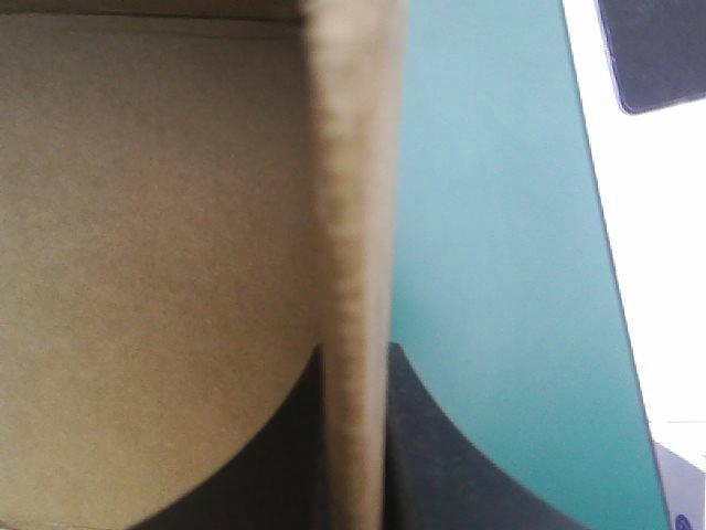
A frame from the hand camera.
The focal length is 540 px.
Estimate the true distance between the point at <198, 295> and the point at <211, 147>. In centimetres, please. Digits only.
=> 4.5
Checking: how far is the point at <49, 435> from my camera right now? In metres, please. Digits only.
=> 0.175
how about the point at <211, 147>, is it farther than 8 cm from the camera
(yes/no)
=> Yes
